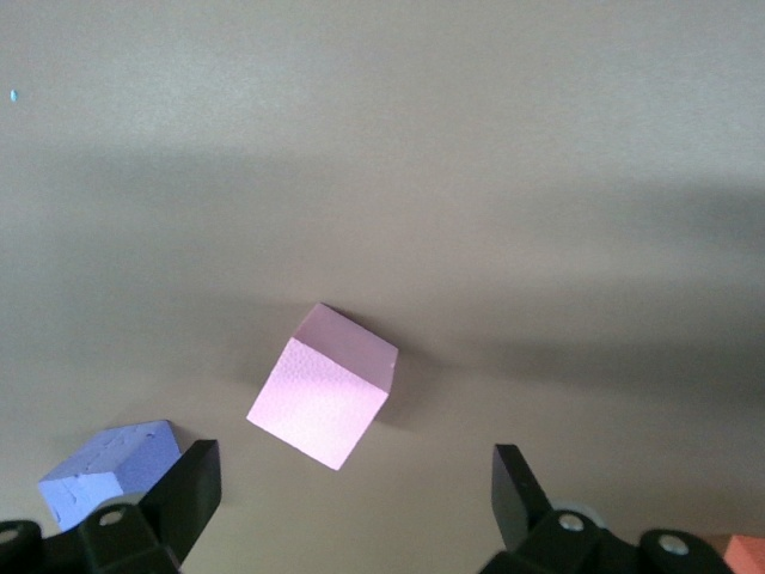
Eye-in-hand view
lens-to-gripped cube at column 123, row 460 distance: 30.1 cm
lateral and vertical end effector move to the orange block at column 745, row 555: 24.3 cm to the right, then 12.0 cm down
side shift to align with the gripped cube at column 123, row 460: 16.2 cm to the left
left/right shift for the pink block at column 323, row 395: 2.4 cm to the left
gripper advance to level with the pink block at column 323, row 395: 8.5 cm
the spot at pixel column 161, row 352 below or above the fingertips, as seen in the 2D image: above
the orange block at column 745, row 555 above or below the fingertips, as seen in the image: below
